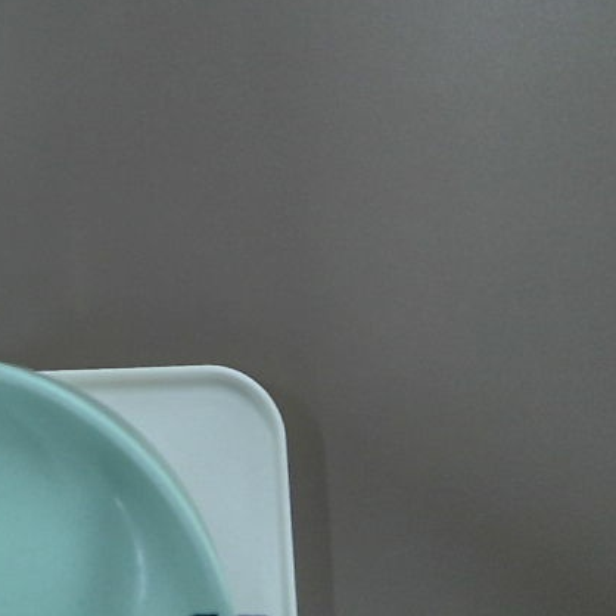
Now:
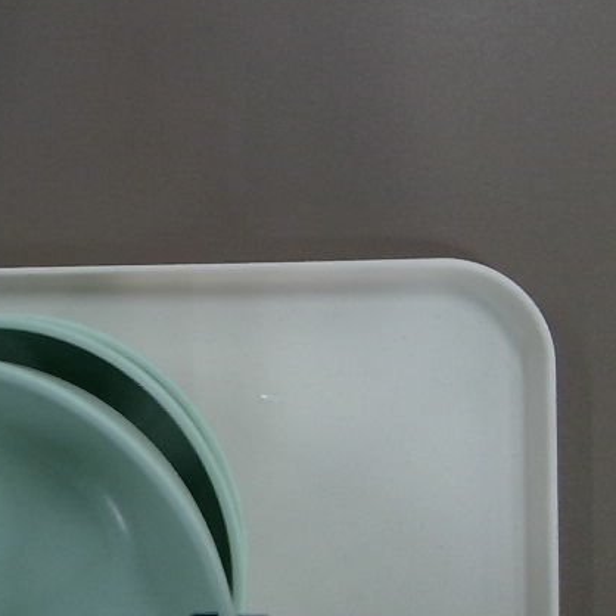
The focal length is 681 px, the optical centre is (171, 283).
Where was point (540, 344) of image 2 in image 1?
[280, 423]
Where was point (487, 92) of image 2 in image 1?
[242, 243]
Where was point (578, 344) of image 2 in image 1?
[311, 422]
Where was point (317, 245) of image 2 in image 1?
[133, 353]
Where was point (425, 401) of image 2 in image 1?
[207, 464]
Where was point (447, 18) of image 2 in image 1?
[214, 191]
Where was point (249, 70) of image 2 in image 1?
[84, 230]
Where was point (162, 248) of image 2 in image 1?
[32, 356]
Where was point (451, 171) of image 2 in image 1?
[221, 300]
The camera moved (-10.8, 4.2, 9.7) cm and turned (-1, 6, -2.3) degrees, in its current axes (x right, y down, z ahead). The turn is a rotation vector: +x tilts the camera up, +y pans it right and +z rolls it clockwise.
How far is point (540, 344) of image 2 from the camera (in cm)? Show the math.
In image 1: (280, 423)
Lens distortion: small
Corrected for the turn = (280, 423) rotated by (1, -6, 2.3) degrees = (202, 412)
Disparity in x = 202 - 540 = -338 px
Pixels from centre = 202 - 171 = 31 px
Depth = (focal length * move right - pixels from centre * move ahead) / disparity = (681 * (-10.8) - 31 * 9.7) / (-338) = (-7354.8 - 300.7) / (-338) = -7655.5 / (-338) = 22.6 cm
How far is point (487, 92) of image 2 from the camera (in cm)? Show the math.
In image 1: (242, 243)
Lens distortion: small
Corrected for the turn = (242, 243) rotated by (1, -6, 2.3) degrees = (172, 233)
Disparity in x = 172 - 487 = -315 px
Pixels from centre = 172 - 171 = 1 px
Depth = (focal length * move right - pixels from centre * move ahead) / disparity = (681 * (-10.8) - 1 * 9.7) / (-315) = (-7354.8 - 9.7) / (-315) = -7364.5 / (-315) = 23.4 cm
